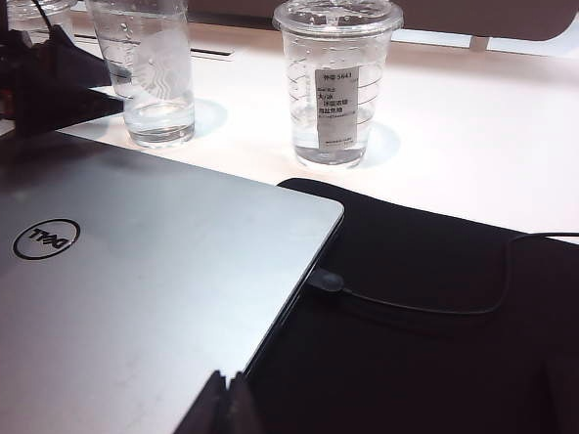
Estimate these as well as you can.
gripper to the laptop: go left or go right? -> Left.
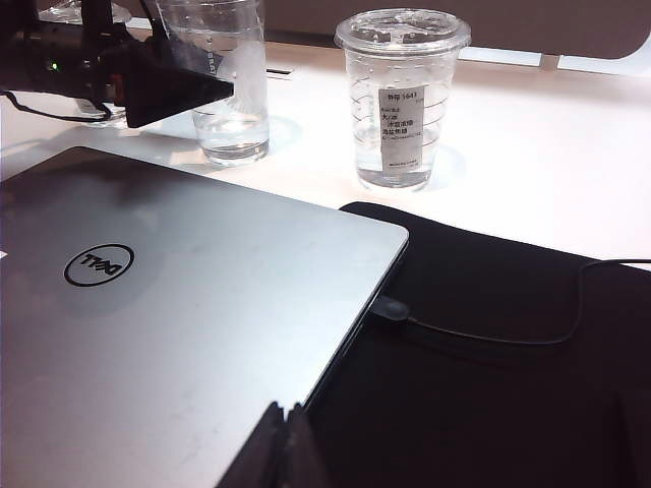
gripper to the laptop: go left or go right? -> Left.
